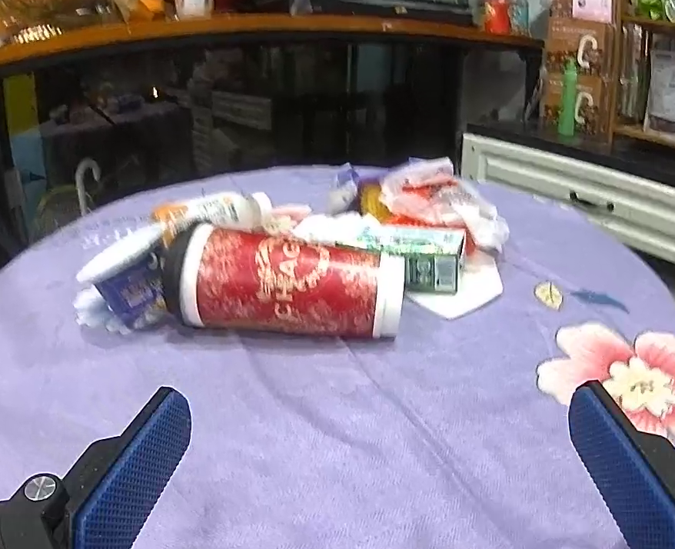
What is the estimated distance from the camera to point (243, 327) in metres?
0.353

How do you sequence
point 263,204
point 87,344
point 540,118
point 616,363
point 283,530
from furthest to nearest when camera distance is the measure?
point 540,118 > point 263,204 > point 87,344 > point 616,363 > point 283,530

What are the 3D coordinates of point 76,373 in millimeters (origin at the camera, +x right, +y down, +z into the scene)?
(-202, 77, 319)

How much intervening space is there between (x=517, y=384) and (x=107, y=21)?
0.861 meters

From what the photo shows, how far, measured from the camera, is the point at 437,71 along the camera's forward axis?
1.571 meters

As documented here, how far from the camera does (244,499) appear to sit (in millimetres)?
228

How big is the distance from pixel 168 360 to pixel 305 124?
66.46 inches

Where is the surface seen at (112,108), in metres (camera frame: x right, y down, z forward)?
(-0.917, -0.652, 1.660)

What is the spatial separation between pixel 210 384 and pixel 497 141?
0.974 m

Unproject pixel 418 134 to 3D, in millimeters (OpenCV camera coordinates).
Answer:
(307, -538, 1736)

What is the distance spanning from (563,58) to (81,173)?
1235 millimetres

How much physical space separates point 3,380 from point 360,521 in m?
0.295

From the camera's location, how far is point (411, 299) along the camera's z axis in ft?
1.355

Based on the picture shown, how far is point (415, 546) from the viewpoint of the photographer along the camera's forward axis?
0.198 meters

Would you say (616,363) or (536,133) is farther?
(536,133)

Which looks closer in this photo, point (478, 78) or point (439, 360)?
point (439, 360)

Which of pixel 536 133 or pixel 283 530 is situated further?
pixel 536 133

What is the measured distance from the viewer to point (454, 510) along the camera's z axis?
0.709ft

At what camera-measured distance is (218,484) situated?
0.779ft

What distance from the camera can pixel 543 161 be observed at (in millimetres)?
974

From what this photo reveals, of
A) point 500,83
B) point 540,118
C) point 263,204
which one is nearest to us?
point 263,204

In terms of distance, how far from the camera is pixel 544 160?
3.191 feet

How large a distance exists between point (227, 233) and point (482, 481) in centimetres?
24.8
